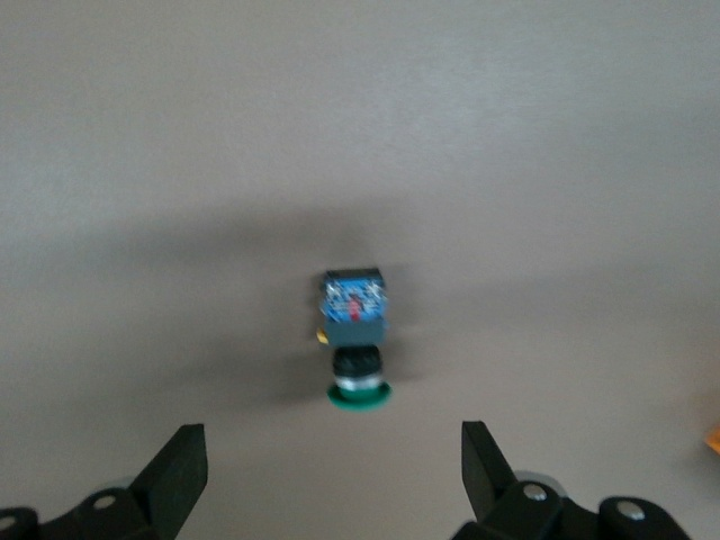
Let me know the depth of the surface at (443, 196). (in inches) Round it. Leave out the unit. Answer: 10
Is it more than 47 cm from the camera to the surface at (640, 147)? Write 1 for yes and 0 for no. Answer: 0
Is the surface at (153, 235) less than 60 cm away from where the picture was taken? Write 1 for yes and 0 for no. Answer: 1
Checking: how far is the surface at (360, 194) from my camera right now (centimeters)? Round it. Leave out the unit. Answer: 25
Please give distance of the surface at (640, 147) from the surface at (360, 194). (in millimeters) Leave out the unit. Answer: 162
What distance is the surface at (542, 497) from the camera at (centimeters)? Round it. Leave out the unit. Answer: 10
